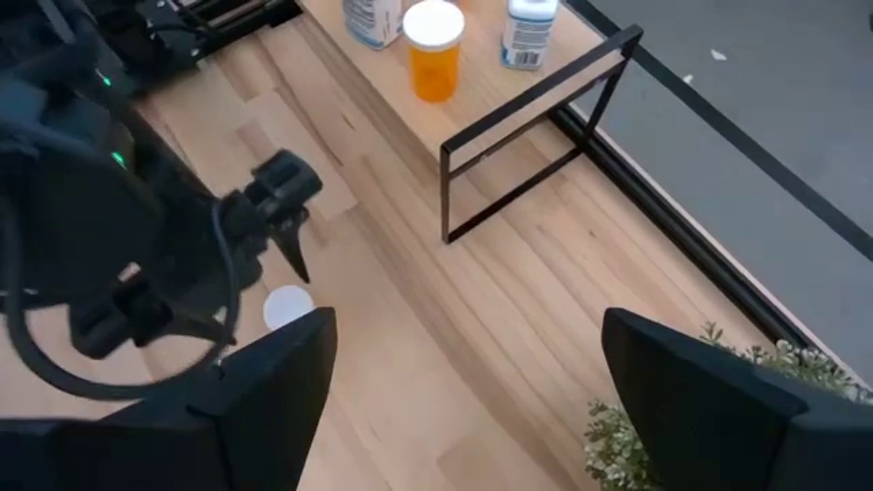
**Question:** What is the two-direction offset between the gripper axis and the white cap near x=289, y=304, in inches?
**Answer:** 5.5 inches to the left and 5.2 inches down

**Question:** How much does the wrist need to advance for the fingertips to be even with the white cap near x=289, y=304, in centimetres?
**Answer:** 25.9 centimetres

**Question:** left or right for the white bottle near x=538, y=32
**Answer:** right

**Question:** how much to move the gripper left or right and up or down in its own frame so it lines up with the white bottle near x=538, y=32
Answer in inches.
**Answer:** 2.9 inches to the right and 3.7 inches up

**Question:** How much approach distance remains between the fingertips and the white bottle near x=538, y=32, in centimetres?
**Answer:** 29.6 centimetres

